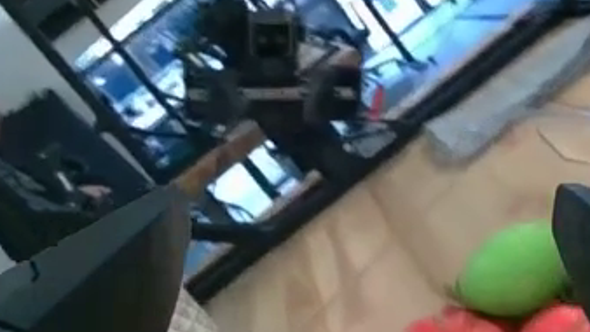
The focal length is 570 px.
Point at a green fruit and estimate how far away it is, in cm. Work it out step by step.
Position in the image: (514, 276)
Opposite edges: (495, 234), (520, 315)
Span in pixels = sqrt((520 - 495)^2 + (315 - 234)^2) = 85 px
Real span: about 5.0 cm
Distance = focal length * real span / span in pixels = 570 * 5.0 / 85 = 33.5 cm
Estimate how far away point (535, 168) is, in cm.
50.1
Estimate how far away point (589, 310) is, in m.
0.097
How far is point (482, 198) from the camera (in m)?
0.519
